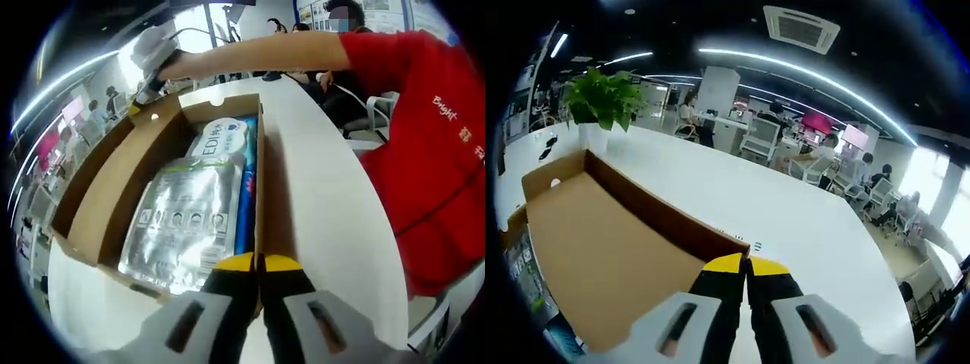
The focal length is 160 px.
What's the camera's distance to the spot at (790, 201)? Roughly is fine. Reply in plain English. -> The spot at (790, 201) appears at a camera distance of 0.6 m.
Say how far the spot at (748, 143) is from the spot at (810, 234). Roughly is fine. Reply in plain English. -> Measured point to point, the spot at (748, 143) and the spot at (810, 234) are 2.1 m apart.
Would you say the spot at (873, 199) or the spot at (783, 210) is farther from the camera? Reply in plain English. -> Of the spot at (873, 199) and the spot at (783, 210), the more distant from the viewpoint is the spot at (873, 199).
